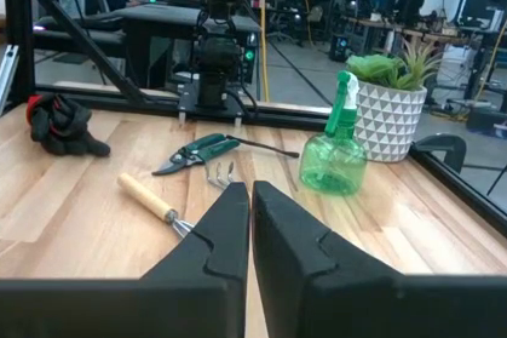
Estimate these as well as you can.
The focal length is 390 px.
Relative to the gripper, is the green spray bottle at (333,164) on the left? No
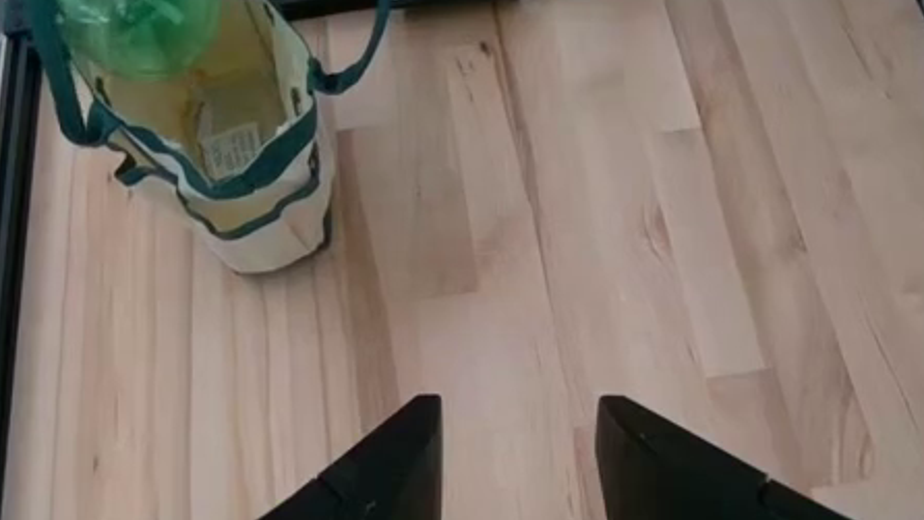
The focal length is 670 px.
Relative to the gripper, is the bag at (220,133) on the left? Yes
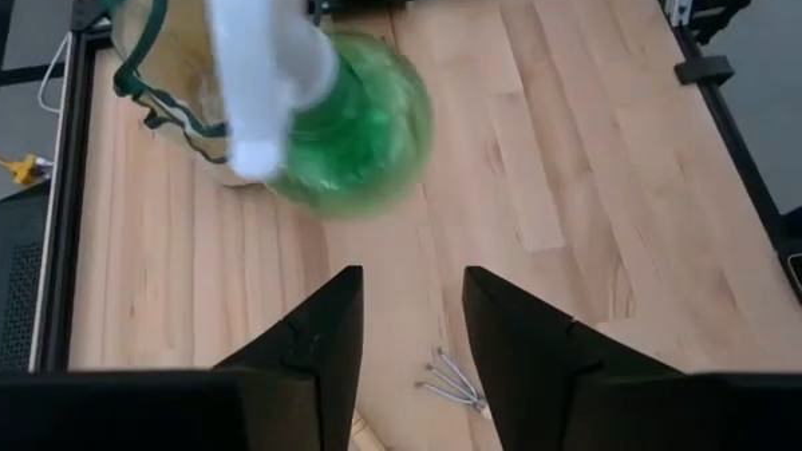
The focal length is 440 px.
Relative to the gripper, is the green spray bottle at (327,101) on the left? Yes
